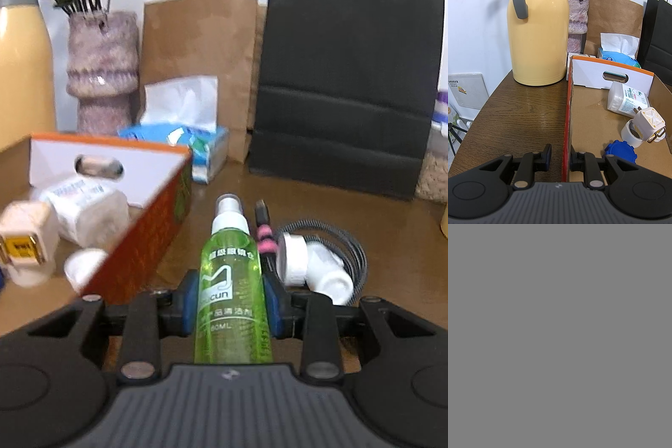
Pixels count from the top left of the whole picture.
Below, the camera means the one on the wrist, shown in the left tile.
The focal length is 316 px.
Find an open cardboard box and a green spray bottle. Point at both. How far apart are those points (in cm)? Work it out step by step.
Open cardboard box: at (146, 236), depth ≈ 21.0 cm
Green spray bottle: at (230, 279), depth ≈ 12.1 cm
Offset across the image ≈ 5.9 cm
Depth offset = 21.0 - 12.1 = 8.9 cm
Total distance = √(offset across the image² + depth offset²) = √(5.9² + 8.9²) = 10.7 cm
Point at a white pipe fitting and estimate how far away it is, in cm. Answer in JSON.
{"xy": [315, 266], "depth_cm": 21.7}
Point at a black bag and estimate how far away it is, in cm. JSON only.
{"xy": [349, 80], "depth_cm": 38.3}
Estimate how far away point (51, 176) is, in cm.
35.1
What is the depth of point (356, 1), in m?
0.338
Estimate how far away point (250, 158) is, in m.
0.455
